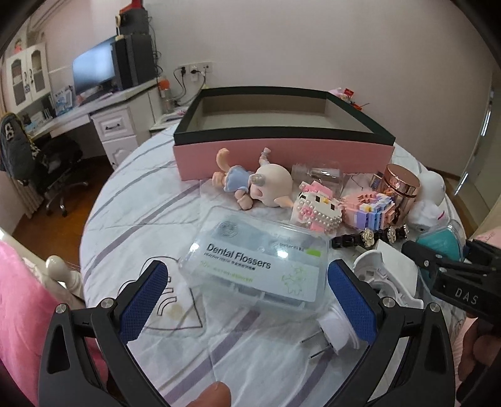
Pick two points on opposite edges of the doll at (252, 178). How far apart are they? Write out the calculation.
True size ≈ 7.7 cm
Opposite edges: (212, 179), (291, 178)
Size in pixels = sqrt((291 - 212)^2 + (179 - 178)^2) = 79 px
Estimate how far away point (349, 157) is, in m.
0.209
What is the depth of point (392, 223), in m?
0.161
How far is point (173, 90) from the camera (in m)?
1.199
